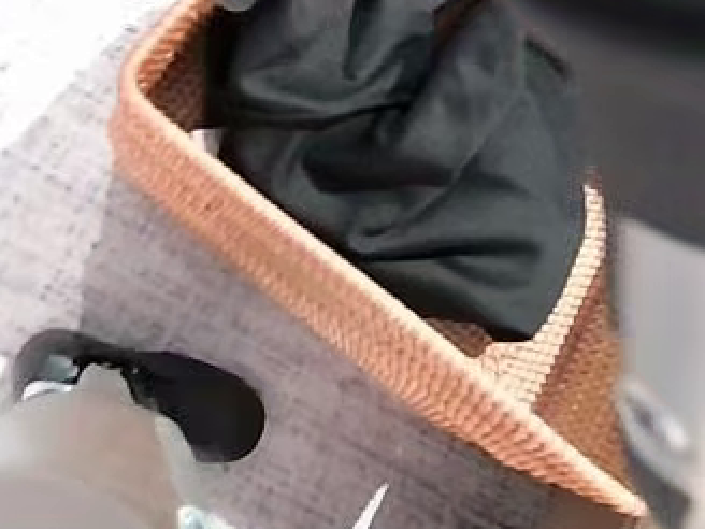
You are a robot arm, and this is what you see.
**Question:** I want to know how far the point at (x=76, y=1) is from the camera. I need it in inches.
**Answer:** roughly 22.4 in

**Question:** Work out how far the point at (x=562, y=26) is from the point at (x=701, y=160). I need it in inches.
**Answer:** roughly 0.9 in

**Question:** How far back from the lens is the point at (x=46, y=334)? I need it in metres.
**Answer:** roughly 0.529 m

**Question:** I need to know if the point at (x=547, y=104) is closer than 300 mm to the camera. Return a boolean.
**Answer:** false

